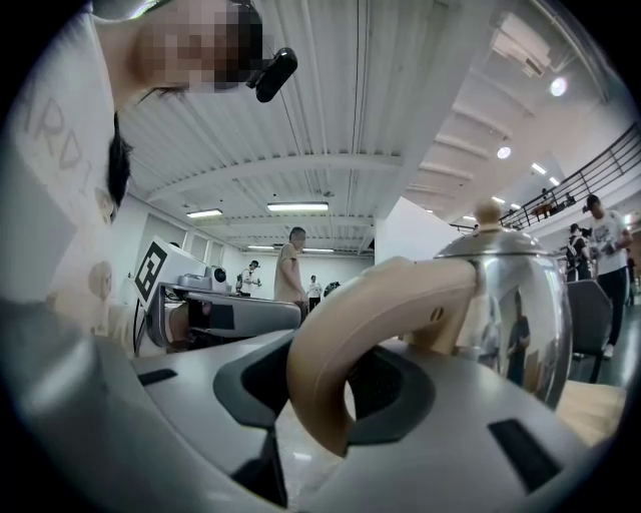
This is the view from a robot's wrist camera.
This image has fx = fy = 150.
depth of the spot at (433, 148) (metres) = 4.21
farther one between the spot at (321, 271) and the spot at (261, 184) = spot at (321, 271)
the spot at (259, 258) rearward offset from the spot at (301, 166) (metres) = 3.41
